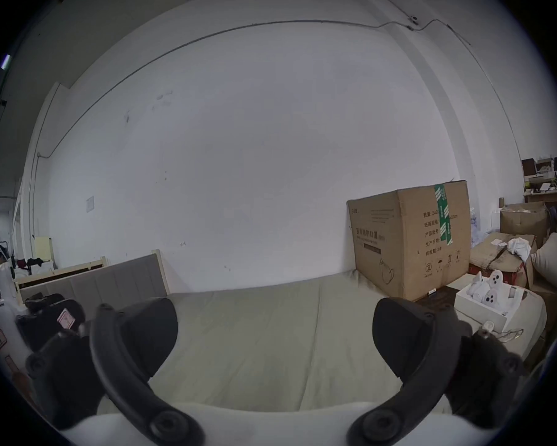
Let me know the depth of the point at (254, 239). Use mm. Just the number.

1224

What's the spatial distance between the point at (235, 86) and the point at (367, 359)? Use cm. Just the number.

188.1

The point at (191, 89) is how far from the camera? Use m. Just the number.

1.178

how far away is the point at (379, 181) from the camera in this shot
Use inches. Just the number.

46.7

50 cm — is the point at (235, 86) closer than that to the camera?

no

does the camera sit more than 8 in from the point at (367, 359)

yes

